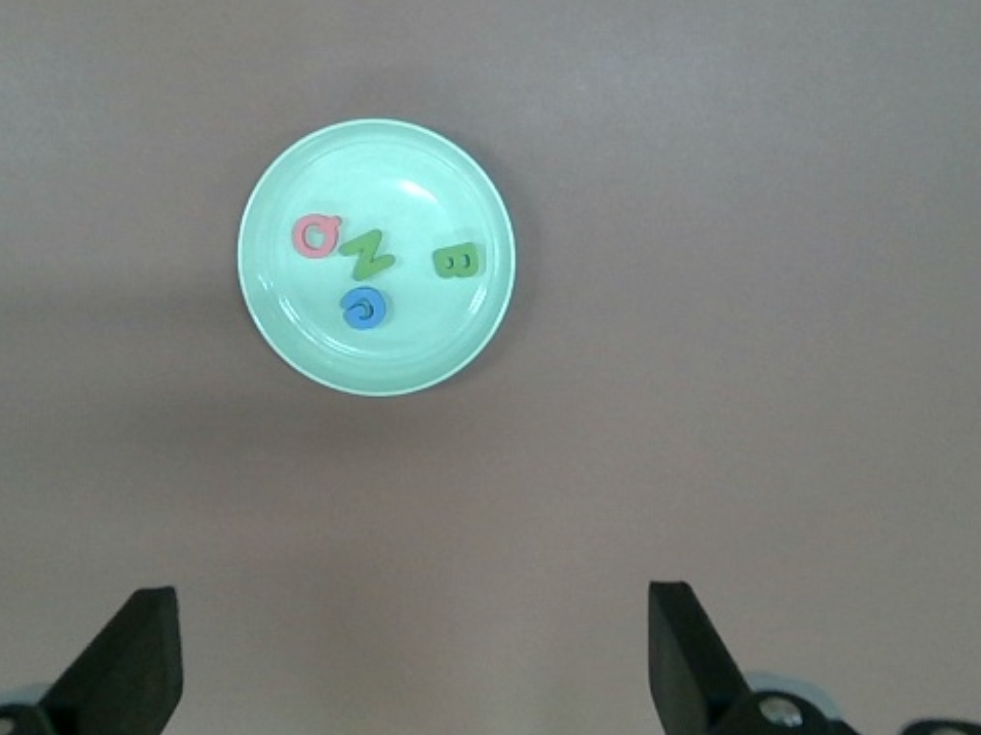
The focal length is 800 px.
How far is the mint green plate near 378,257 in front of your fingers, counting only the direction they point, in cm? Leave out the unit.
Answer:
43.1
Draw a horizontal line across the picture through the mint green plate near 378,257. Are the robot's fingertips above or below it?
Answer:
Below.
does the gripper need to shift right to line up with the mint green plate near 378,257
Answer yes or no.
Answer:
No.
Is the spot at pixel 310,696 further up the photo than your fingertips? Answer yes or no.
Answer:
No.
